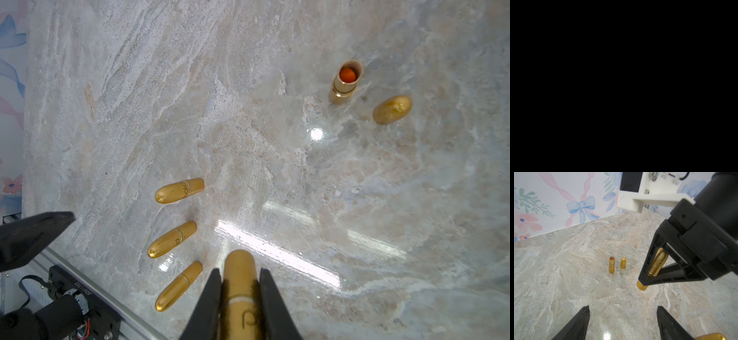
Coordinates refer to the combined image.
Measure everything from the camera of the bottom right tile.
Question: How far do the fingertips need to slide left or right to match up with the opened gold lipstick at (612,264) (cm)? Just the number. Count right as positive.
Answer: -3.5

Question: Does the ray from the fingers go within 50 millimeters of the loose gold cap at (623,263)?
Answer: No.

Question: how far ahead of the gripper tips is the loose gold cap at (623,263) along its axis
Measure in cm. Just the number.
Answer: 21.8

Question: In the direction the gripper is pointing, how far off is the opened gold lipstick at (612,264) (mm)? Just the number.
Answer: 189

